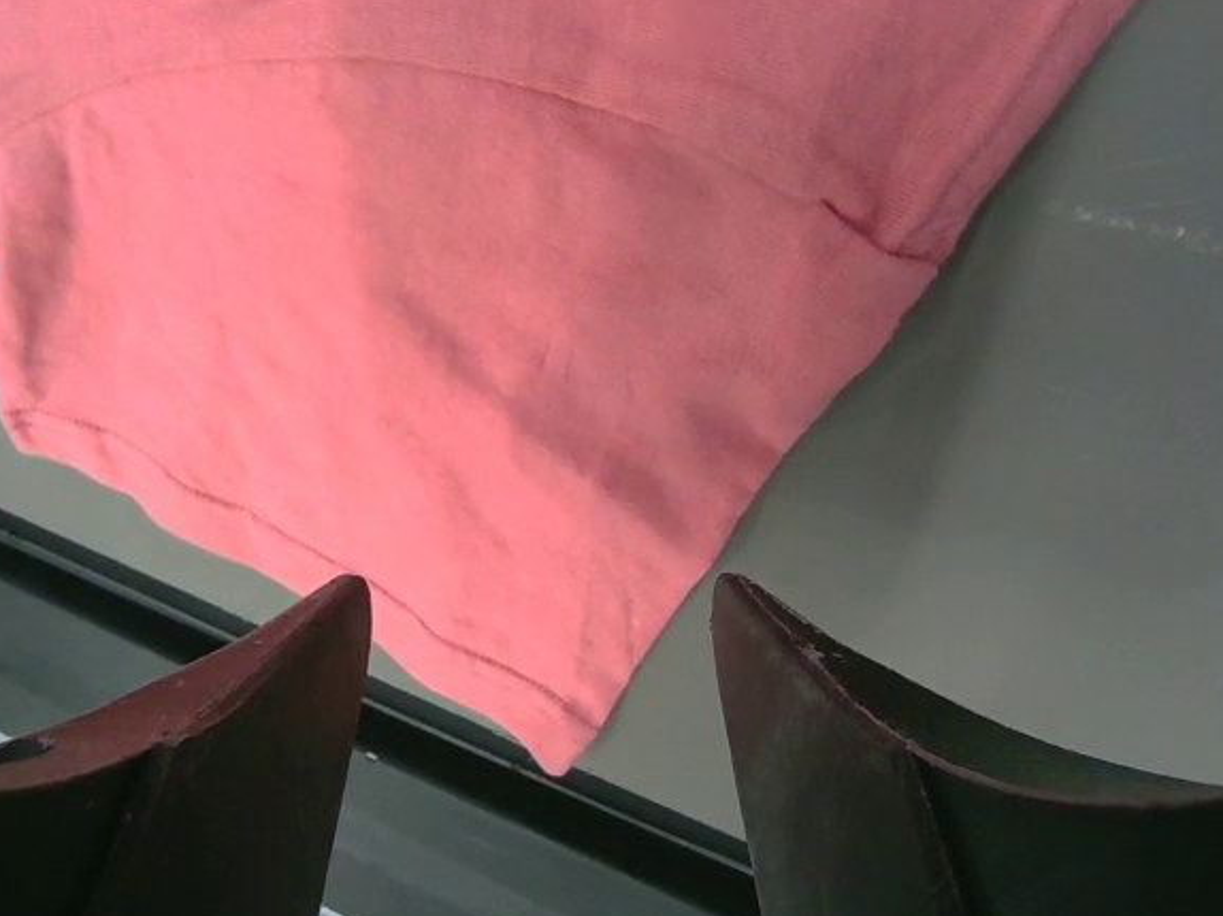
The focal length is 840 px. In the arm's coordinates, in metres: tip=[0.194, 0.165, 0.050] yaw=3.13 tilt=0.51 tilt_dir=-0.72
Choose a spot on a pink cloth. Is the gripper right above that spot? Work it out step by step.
Pink cloth: at (448, 282)
Where the gripper would land: (616, 475)
Offset right in the picture ≈ -0.038 m
Offset up in the picture ≈ 0.039 m
Picture right, in the arm's axes = (cos(yaw), sin(yaw)) = (cos(3.13), sin(3.13)) = (-1.000, 0.012)
Picture up, in the arm's axes = (-sin(yaw), cos(yaw)) = (-0.012, -1.000)
Move = offset right * picture right + offset up * picture up = -0.038 * (-1.000, 0.012) + 0.039 * (-0.012, -1.000) = (0.038, -0.039) m
Target = tip + move = (0.194, 0.165) + (0.038, -0.039) = (0.232, 0.126) m
Length of the move = sqrt(0.038^2 + (-0.039)^2) = 0.054 m
Lined up (within 0.02 m)? 0.054 >= 0.02, so no
